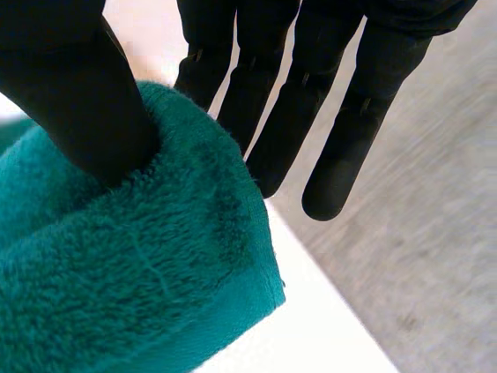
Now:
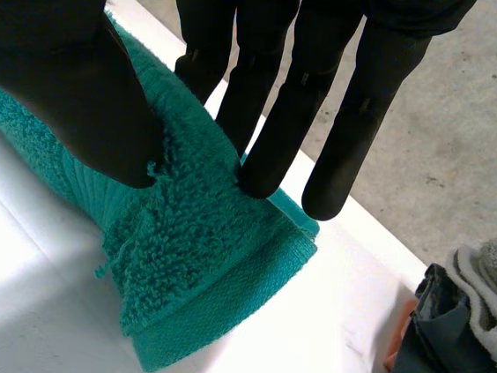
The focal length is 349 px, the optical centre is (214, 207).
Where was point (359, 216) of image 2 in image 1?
out of view
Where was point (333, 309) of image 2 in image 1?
out of view
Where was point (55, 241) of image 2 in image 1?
out of view
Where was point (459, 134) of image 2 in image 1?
out of view
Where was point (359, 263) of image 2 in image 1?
out of view
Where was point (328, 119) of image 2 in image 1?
[414, 328]
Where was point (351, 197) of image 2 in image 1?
out of view
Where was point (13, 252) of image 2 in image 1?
out of view
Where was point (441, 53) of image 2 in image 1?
out of view
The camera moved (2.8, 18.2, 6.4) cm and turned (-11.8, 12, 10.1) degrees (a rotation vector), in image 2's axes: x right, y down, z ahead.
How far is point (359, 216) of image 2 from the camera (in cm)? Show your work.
In image 1: out of view, so can't triangulate
Depth by eye ≈ 55.4 cm
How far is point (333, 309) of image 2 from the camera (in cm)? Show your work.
In image 1: out of view, so can't triangulate
Depth by eye ≈ 29.8 cm
